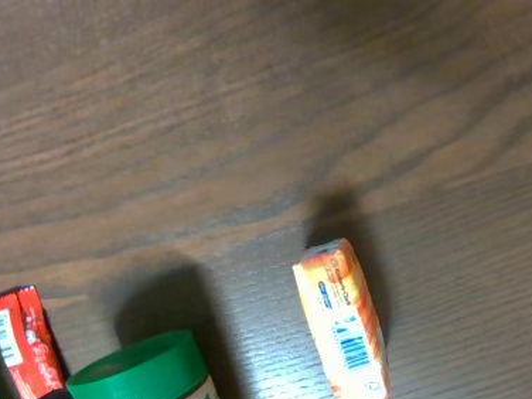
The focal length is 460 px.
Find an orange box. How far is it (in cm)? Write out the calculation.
Position in the image: (334, 292)
Endpoints: (313, 335), (375, 315)
Size in the image = √((375 - 313)² + (335 - 315)²) = 65 px
Real size ≈ 3.0 cm
Depth = focal length · real size / size in the image = 460 · 3.0 / 65 = 21.2 cm
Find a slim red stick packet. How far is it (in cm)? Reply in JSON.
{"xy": [13, 310], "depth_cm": 26.9}
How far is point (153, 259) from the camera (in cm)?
26.5
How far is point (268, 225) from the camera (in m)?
0.259
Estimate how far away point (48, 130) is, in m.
0.261
